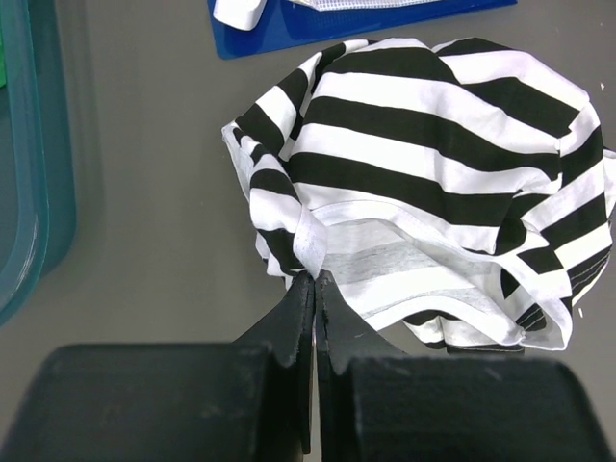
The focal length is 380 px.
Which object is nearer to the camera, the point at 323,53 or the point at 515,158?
the point at 515,158

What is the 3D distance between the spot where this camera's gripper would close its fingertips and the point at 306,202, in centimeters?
9.4

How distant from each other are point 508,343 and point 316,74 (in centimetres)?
22.6

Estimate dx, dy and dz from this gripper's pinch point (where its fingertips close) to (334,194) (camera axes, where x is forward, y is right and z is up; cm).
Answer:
(8.7, 1.3, 4.2)

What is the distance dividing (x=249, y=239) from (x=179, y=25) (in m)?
0.182

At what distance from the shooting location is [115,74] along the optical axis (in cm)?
29.9

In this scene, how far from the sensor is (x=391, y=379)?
0.105 feet

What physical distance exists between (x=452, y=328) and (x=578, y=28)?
26.7 centimetres

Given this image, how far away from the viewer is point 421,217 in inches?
9.00

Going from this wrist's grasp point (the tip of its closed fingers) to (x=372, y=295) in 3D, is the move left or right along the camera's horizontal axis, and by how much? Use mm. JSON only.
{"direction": "right", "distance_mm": 35}

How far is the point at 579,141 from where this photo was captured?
275 mm

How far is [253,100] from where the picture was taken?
0.984ft

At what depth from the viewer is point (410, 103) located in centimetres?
21.9

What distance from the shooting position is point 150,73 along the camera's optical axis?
29.9cm

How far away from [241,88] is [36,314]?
0.793ft

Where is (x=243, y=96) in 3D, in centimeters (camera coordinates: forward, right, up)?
(30.0, -5.5, 10.8)

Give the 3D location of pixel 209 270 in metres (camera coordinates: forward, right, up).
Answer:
(0.296, -0.082, -0.031)

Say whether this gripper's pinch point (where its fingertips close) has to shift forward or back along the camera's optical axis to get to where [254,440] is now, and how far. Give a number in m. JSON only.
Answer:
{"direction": "back", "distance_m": 0.117}

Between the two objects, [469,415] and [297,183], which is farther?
[297,183]

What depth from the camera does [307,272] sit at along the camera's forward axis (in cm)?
13.7

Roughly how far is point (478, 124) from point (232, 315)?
21.9 cm

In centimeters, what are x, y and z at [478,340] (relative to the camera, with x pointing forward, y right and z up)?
(27.2, 12.1, -7.9)

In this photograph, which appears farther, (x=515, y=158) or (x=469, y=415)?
(x=515, y=158)

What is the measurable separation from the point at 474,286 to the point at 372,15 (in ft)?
0.735

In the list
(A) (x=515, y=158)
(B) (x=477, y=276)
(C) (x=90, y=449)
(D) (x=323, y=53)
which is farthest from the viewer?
(B) (x=477, y=276)

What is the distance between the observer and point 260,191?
145mm

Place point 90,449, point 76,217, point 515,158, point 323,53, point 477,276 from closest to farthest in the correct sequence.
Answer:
point 90,449 → point 515,158 → point 323,53 → point 477,276 → point 76,217
